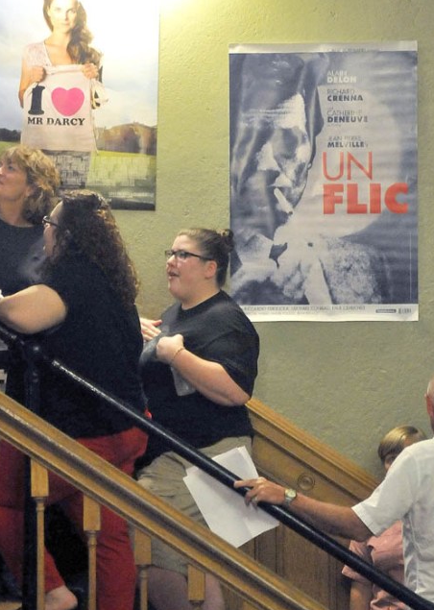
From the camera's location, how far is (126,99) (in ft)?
14.0

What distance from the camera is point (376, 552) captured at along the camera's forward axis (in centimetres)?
379

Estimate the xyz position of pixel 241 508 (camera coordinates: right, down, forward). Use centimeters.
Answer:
(7, 57, 317)

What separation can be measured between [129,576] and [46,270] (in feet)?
2.99

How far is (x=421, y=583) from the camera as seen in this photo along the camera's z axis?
326 cm

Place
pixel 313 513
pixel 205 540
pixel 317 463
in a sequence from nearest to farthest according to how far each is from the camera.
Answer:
1. pixel 205 540
2. pixel 313 513
3. pixel 317 463

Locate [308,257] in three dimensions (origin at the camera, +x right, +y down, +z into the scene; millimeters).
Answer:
(337, -173, 4216)

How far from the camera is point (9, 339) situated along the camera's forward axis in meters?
3.17

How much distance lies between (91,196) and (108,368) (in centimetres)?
51

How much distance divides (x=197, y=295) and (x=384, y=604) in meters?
1.22

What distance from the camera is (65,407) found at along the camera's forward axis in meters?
3.25

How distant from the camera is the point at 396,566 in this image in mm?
3770

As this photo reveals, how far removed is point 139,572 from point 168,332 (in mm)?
1070

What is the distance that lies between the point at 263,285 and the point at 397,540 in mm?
1048

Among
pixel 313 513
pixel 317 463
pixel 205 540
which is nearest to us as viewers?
pixel 205 540

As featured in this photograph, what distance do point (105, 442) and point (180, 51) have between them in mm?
1672

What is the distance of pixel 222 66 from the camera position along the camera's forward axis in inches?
168

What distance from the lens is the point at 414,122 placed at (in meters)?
4.24

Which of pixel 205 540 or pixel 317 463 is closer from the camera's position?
pixel 205 540

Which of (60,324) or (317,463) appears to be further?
(317,463)

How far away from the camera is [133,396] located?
3.36m

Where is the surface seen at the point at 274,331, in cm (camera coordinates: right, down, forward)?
(21, 10, 421)

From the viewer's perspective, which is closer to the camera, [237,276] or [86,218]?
[86,218]
